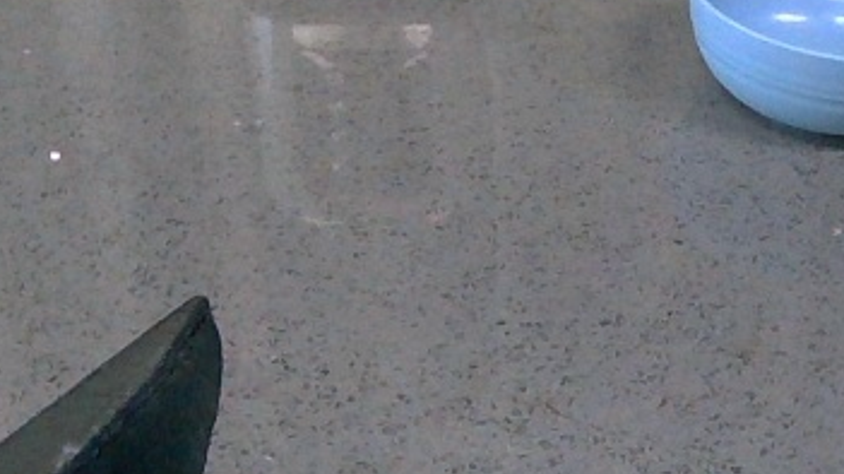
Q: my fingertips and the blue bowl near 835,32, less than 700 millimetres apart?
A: yes
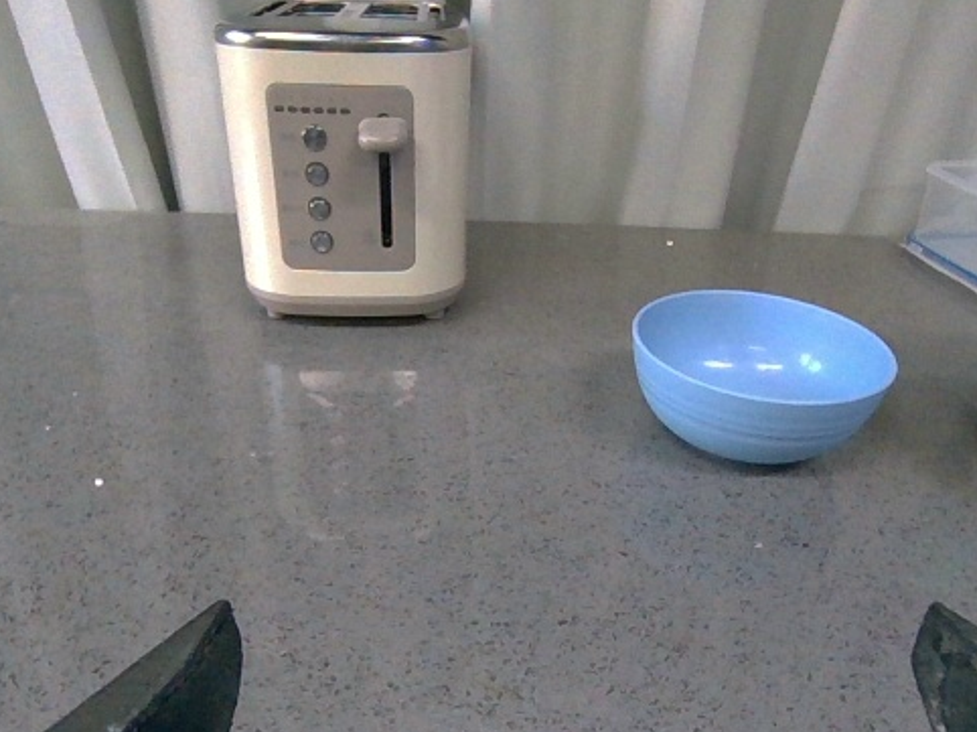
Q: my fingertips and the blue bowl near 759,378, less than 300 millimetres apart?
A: no
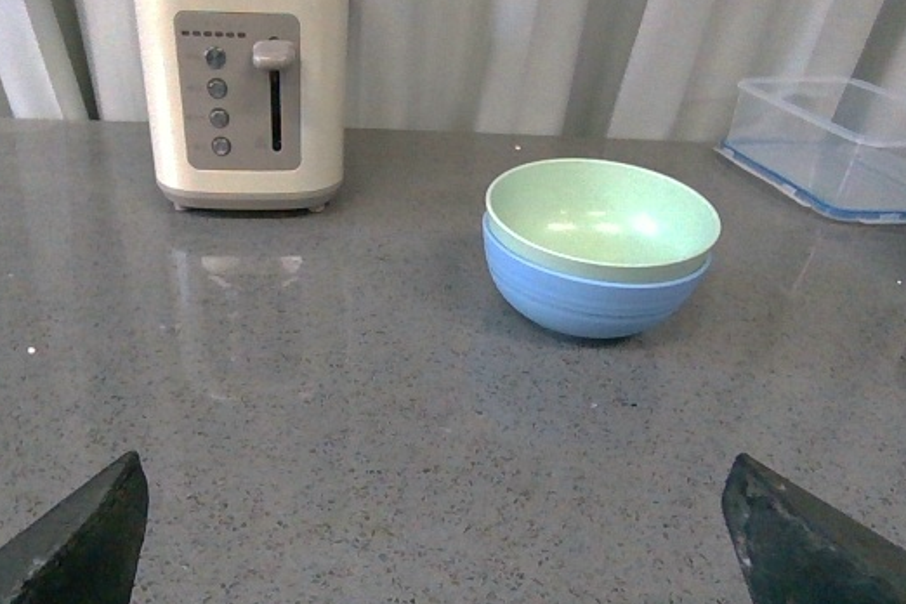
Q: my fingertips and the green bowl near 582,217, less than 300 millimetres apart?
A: no
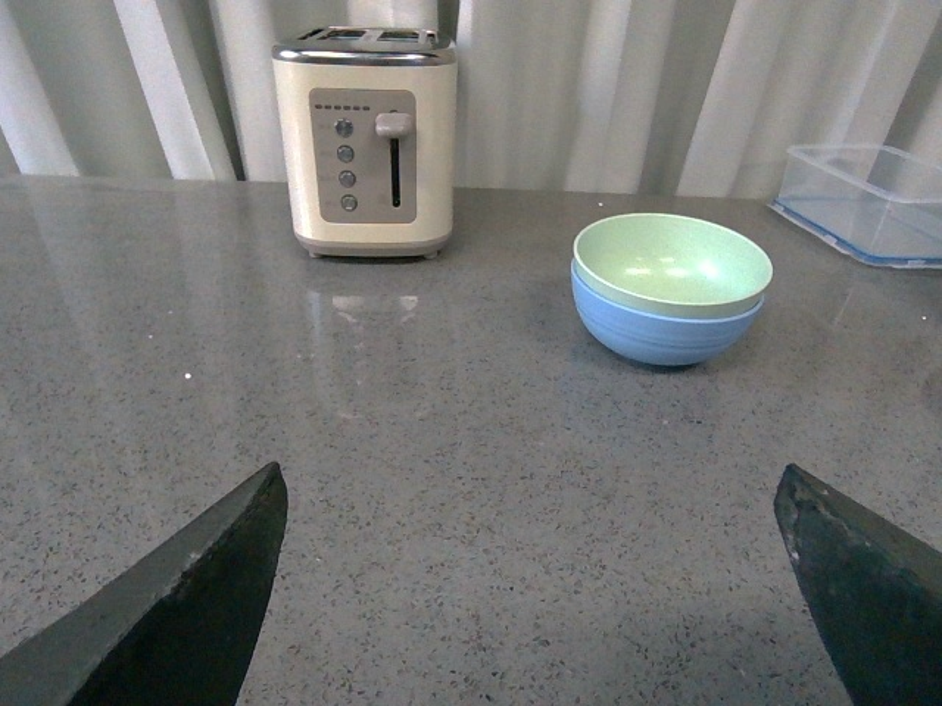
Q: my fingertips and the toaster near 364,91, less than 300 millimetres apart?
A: no
